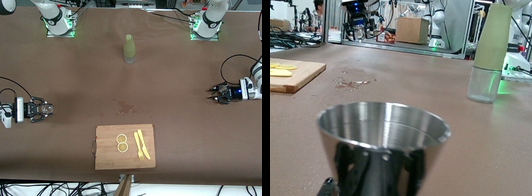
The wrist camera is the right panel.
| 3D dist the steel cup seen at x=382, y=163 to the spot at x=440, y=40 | 306.9 cm. |
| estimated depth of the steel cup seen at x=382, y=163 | 8.0 cm. |
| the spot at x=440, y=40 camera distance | 302.7 cm. |
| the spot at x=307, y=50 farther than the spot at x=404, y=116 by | 110.5 cm. |
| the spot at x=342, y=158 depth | 8.4 cm. |
